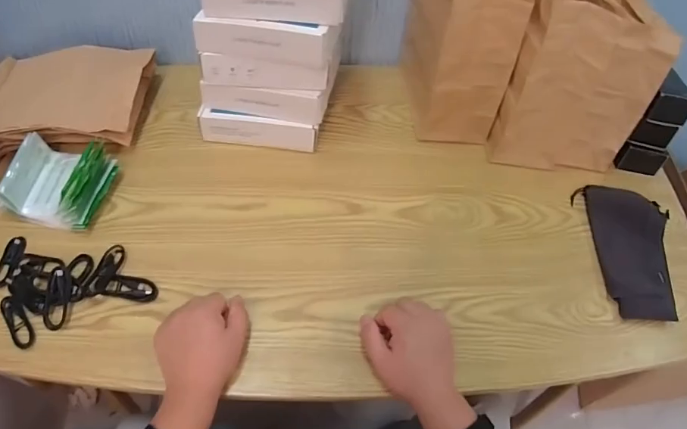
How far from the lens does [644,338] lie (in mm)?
571

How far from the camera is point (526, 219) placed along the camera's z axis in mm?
662

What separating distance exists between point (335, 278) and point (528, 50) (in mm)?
408

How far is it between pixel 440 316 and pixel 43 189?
1.909ft

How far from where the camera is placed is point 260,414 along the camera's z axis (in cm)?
111.1

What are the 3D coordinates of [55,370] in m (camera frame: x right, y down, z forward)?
(-0.341, 0.187, 0.456)

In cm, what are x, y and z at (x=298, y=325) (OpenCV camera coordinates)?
(-5.3, 13.2, 53.9)

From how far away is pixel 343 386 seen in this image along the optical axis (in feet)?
1.657

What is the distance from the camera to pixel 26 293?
501mm

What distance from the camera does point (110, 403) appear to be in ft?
3.667

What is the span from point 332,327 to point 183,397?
0.635ft

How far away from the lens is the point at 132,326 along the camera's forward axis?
0.508 m

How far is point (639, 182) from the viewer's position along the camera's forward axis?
2.508 ft

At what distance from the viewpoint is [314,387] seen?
0.503 metres

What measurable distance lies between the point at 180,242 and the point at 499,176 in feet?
1.610

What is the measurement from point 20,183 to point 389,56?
0.690 meters

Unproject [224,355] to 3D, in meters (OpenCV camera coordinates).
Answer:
(-0.123, 0.148, 0.462)
